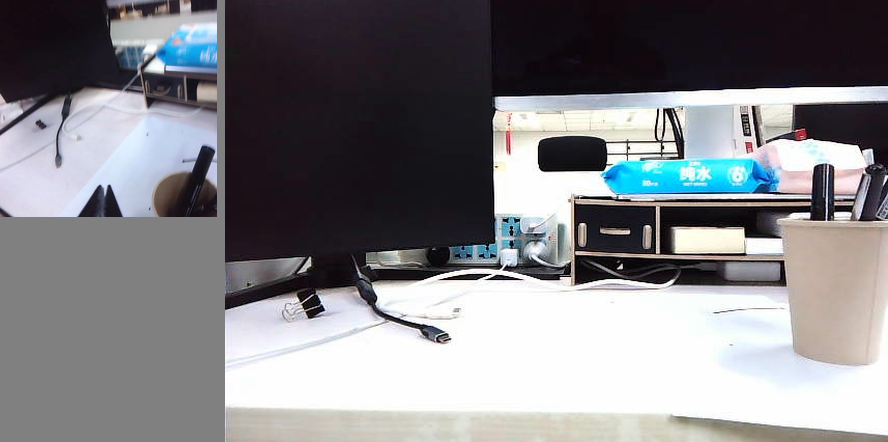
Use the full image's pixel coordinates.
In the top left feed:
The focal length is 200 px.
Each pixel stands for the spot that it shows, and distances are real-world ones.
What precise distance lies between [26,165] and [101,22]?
0.39 m

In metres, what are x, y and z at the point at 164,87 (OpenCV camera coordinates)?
(0.127, -0.049, 0.457)

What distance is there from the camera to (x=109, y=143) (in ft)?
1.52

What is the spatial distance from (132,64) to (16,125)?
43.2 cm

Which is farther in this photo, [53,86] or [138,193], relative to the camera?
[53,86]

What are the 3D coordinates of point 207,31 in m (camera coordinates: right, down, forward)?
(0.208, -0.163, 0.421)

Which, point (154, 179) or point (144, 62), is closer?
point (154, 179)

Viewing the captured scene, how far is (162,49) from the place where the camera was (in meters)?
0.43

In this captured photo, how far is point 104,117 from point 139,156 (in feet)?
0.58

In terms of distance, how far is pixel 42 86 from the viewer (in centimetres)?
63.1

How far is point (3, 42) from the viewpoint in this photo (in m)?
0.55

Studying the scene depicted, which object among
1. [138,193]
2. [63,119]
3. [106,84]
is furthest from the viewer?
[106,84]

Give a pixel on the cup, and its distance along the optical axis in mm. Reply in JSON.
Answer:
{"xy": [166, 193], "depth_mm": 254}

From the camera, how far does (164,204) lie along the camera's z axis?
25.6 cm

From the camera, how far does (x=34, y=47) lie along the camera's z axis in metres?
0.56

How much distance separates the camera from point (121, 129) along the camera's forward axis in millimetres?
497

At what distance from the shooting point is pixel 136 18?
0.67m

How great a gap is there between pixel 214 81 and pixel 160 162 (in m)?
0.20
